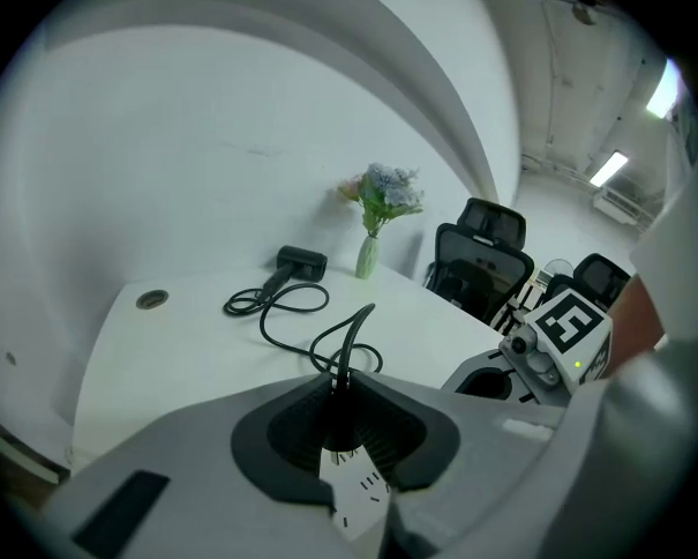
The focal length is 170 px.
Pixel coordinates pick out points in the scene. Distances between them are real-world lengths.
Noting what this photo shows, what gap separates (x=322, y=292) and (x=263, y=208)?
25.6 centimetres

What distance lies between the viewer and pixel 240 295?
12.22 inches

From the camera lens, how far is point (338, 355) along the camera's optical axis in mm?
248

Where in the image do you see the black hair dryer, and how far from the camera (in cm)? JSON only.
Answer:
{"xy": [302, 261], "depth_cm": 41.4}

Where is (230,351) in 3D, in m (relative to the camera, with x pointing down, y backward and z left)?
(0.101, -0.203, 0.165)

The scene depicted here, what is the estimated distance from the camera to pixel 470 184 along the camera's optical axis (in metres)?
1.21

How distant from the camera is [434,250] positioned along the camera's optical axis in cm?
118.6

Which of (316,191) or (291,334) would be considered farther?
(316,191)

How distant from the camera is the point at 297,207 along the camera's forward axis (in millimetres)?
443

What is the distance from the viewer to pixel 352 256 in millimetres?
664

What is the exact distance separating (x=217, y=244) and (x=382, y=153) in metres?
0.60

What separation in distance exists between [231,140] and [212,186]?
0.357 feet

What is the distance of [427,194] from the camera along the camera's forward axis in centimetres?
83.5

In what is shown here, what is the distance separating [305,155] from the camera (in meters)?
0.39

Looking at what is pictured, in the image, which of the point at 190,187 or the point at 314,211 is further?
the point at 314,211

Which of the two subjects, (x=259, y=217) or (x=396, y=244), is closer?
(x=259, y=217)

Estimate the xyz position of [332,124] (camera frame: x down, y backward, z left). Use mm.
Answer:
(-432, -391, 41)

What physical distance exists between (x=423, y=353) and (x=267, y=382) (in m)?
0.26
